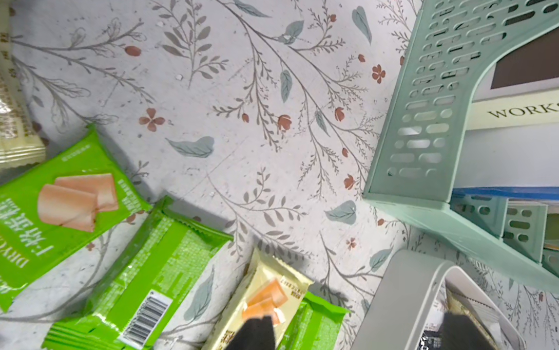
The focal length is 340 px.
Question: How far back from the lens is the point at (x=328, y=21)? (Unit: meters)
Answer: About 0.278 meters.

Question: How far back from the lens is the point at (x=533, y=257)? (Unit: meters)
Answer: About 0.300 meters.

Question: How far back from the lens is the point at (x=254, y=175)? (Unit: meters)
Answer: About 0.256 meters.

Question: How far back from the lens is the point at (x=101, y=58)? (Unit: meters)
Answer: About 0.212 meters.

Question: How far back from the lens is the point at (x=264, y=226)? (Unit: meters)
Answer: About 0.261 meters.

Question: How far back from the lens is the point at (x=59, y=88)? (Unit: meters)
Answer: About 0.205 meters.

Question: For this image, determine the depth of the point at (x=357, y=81). (Unit: meters)
Answer: That's 0.295 meters.

Question: Checking: how far is the point at (x=254, y=175) from the point at (x=264, y=226)? (Unit: meters)
Answer: Around 0.035 meters, point to point.

